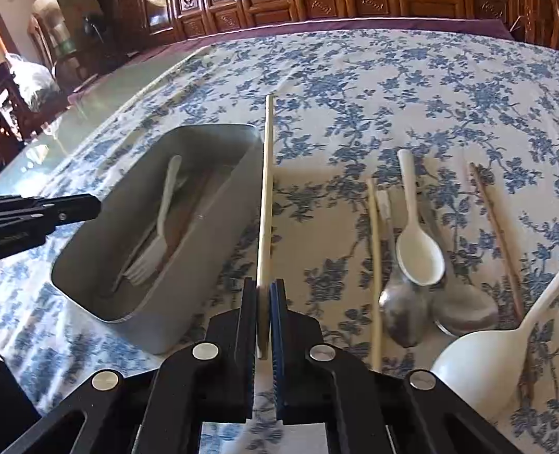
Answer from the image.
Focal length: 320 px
(1) Looking at this photo, what's the depth of point (136, 178)?
Solution: 29.1cm
(2) What is the depth value of point (13, 351)?
Solution: 22.7cm
(3) Say which is more distant from the camera: point (369, 153) or point (106, 142).
Solution: point (106, 142)
(4) Which is nearer to us in this shot, point (384, 264) or point (252, 167)?
Solution: point (384, 264)
(5) Please tell me the depth of point (421, 262) as seen from the camera.
Solution: 20.3cm
